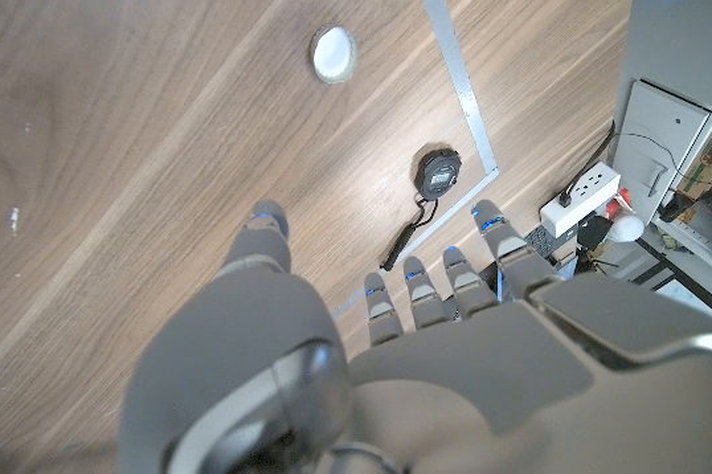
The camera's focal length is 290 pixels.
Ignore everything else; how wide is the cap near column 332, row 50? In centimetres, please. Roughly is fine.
about 4 centimetres
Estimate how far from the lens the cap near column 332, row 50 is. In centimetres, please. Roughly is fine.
about 25 centimetres
